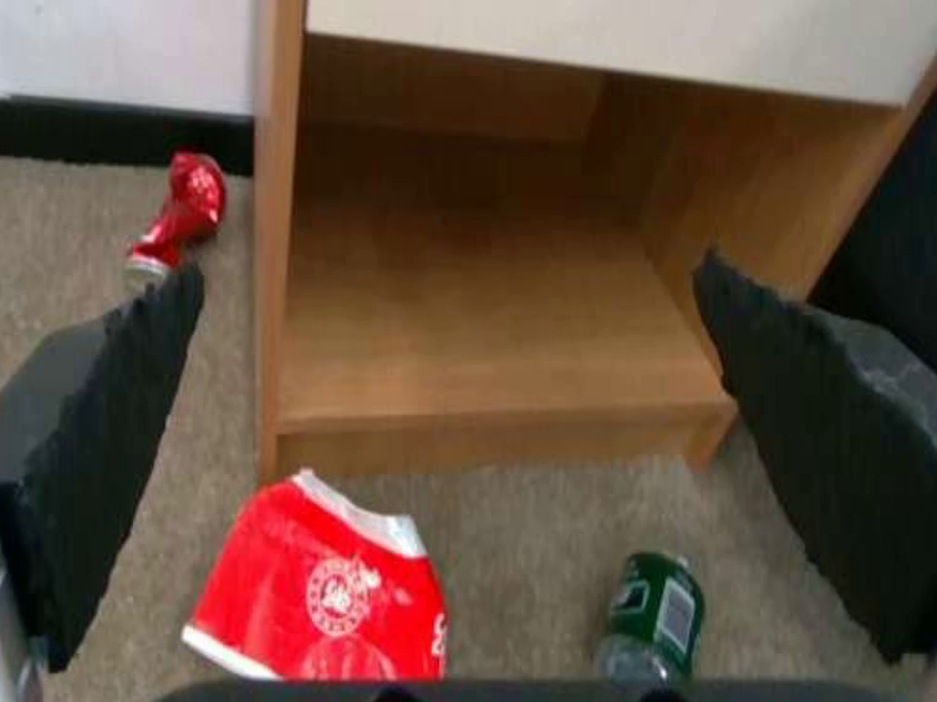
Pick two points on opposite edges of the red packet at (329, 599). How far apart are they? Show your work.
True span ≈ 15.4 cm
Edge pixels: (223, 549), (443, 652)
Span in the image = √((443 - 223)² + (652 - 549)²) = 243 px
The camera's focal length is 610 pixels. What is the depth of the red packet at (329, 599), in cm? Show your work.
Distance from the camera = focal length × true span / span in the image = 610 × 15.4 / 243 = 38.7 cm
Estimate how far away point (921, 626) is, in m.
0.08
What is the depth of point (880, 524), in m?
0.08
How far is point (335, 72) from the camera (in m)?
0.63
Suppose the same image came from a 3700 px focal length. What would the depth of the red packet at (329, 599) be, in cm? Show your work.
Distance from the camera = focal length × true span / span in the image = 3700 × 15.4 / 243 = 234.5 cm
